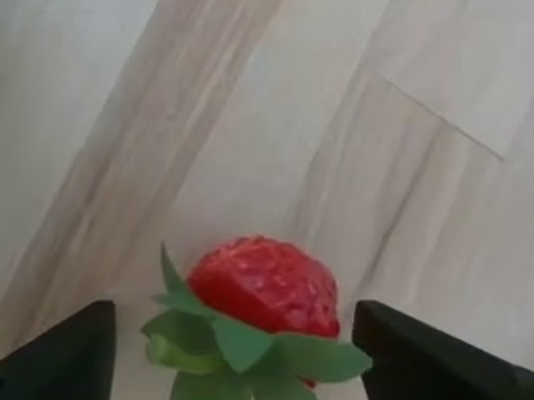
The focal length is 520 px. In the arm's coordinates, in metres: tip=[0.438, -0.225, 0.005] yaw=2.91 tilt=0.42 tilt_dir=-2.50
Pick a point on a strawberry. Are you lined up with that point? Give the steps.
Strawberry: pixel (246, 312)
Going straight down, the gripper lands at: (238, 329)
Gap right in the picture ≈ -0.004 m
Gap up in the picture ≈ 0.006 m
Picture right, in the arm's axes = (cos(yaw), sin(yaw)) = (cos(2.91), sin(2.91)) = (-0.973, 0.230)
Picture up, in the arm's axes = (-sin(yaw), cos(yaw)) = (-0.230, -0.973)
Move = gap right × picture right + gap up × picture up = -0.004 × (-0.973, 0.230) + 0.006 × (-0.230, -0.973) = (0.003, -0.007) m
New position = tip + move = (0.438, -0.225) + (0.003, -0.007) = (0.441, -0.232) m
Distance to move = √(0.003² + (-0.007)²) = 0.008 m
Lined up (within 0.02 m)? 0.008 < 0.02, so yes
